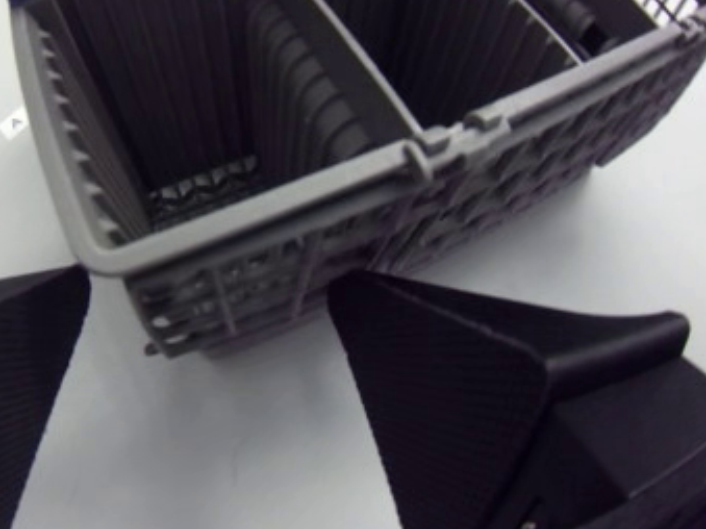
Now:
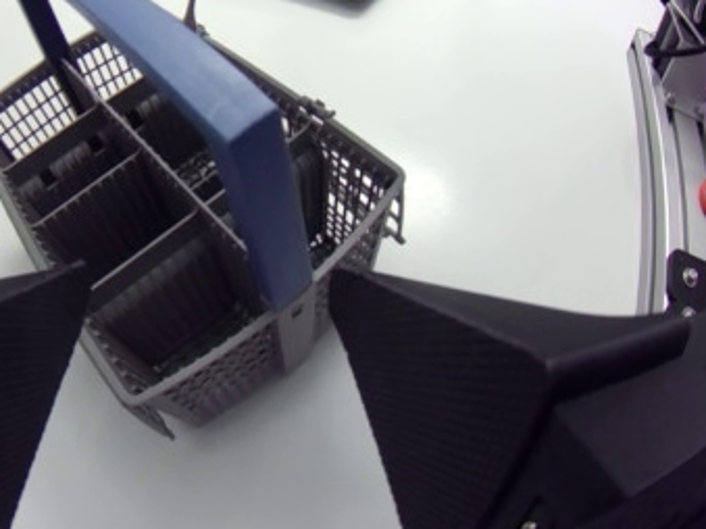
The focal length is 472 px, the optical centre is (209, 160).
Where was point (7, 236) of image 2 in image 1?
hidden
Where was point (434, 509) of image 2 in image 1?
on the gripper
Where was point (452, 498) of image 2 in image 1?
on the gripper
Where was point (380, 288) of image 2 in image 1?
on the gripper
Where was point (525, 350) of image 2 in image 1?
on the gripper
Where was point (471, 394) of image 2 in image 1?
on the gripper
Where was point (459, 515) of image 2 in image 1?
on the gripper
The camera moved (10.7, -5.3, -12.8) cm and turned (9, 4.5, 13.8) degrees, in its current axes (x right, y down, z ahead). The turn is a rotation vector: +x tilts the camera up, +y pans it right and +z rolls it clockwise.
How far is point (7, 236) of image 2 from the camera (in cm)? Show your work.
Match in image 1: hidden, so can't triangulate
Estimated depth: about 36.3 cm
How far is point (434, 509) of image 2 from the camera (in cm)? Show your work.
Match in image 1: it moves with the camera, so can't triangulate
Estimated depth: about 5.5 cm
